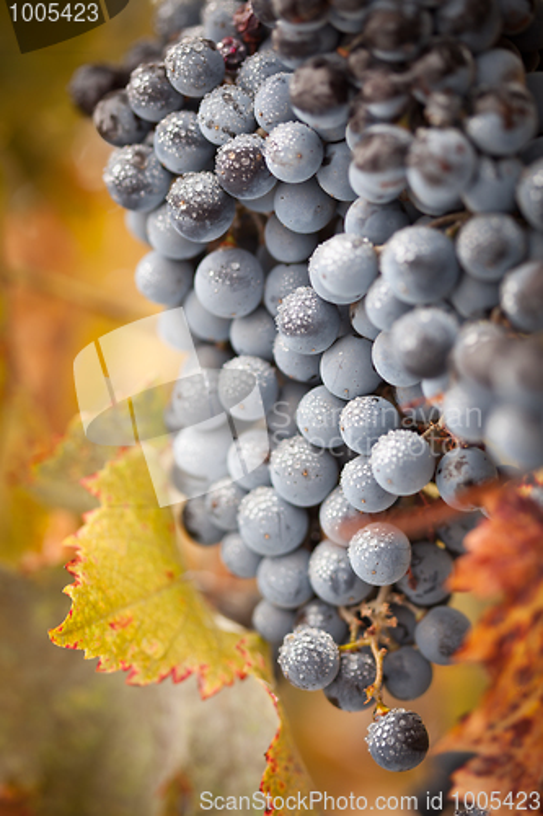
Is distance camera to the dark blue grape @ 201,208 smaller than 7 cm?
no
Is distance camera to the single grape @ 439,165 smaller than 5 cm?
no
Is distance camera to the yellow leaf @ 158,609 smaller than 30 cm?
yes
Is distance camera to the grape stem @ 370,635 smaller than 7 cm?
no
